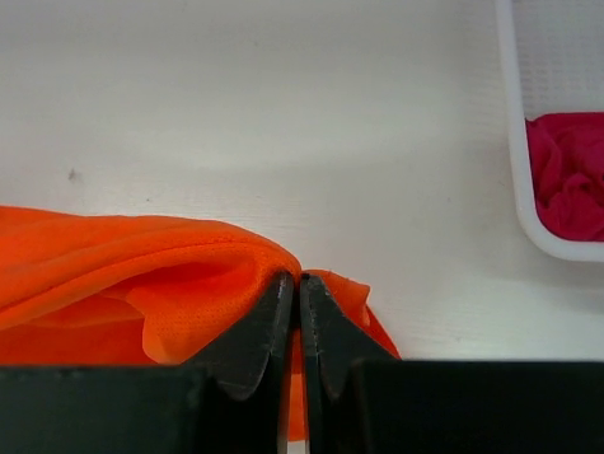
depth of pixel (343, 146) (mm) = 504
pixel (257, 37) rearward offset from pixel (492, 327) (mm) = 100
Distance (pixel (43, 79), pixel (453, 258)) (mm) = 487
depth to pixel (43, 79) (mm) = 560
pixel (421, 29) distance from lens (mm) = 529
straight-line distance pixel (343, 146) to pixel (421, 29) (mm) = 157
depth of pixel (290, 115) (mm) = 518
